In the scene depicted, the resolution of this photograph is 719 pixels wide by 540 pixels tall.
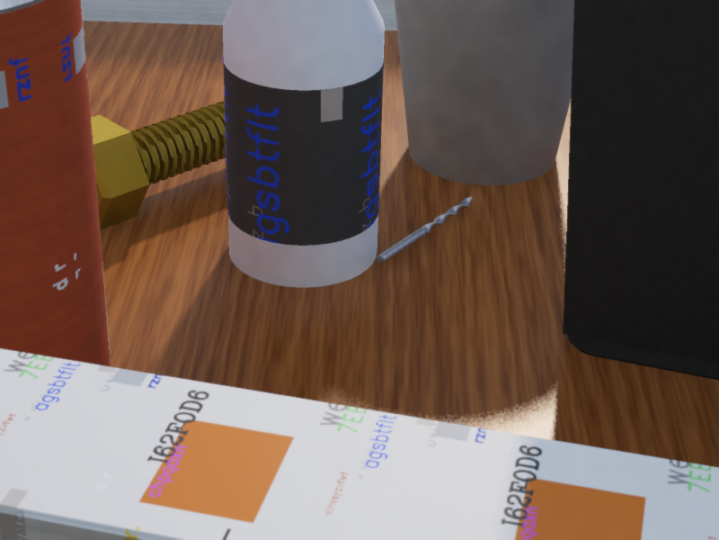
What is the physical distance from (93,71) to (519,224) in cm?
20.7

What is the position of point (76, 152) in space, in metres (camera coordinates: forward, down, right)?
(0.338, -0.028, -0.068)

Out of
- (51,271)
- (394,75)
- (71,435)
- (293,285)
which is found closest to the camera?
(71,435)

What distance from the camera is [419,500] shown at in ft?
0.689

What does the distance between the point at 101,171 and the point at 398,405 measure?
0.438 ft

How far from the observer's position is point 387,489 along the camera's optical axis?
212 mm

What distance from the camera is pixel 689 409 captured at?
383 mm

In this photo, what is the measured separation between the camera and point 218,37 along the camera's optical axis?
2.018 feet

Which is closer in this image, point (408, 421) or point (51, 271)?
point (408, 421)

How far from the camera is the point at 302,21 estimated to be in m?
0.394

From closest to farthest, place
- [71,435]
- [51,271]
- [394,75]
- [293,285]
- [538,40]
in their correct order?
1. [71,435]
2. [51,271]
3. [293,285]
4. [538,40]
5. [394,75]

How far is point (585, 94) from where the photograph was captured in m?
0.326

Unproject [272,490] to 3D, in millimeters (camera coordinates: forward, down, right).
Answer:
(211, 33, -13)

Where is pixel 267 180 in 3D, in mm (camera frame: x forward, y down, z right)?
(417, -27, -28)

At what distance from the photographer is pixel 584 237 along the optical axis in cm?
36.5

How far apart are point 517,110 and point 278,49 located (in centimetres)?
11.4

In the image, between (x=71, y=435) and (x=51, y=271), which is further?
(x=51, y=271)

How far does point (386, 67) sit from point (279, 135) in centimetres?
19.0

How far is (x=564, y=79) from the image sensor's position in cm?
48.3

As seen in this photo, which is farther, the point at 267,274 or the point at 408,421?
the point at 267,274

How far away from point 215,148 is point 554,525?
0.301 metres

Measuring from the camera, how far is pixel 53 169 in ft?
1.086

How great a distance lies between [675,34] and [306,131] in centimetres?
13.4
